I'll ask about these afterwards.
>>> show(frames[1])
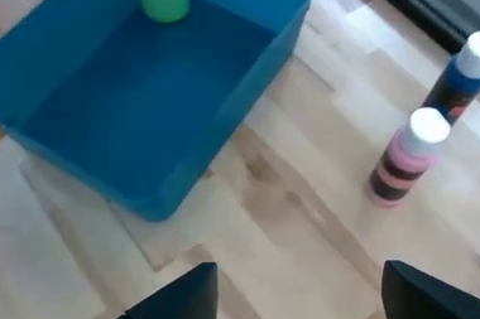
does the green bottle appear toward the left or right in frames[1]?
left
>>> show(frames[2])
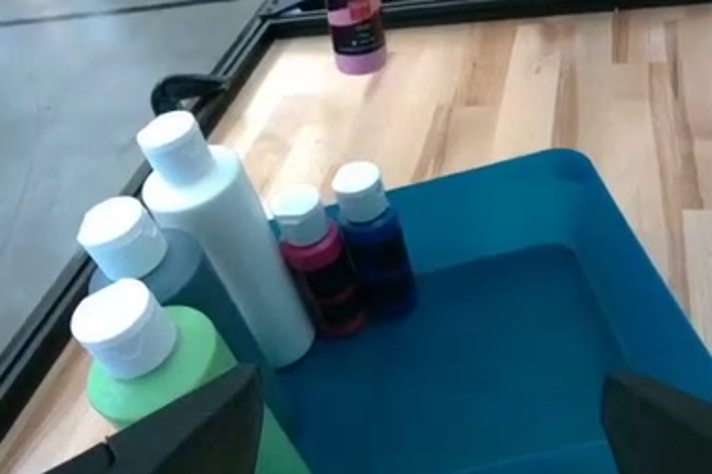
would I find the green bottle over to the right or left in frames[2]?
left
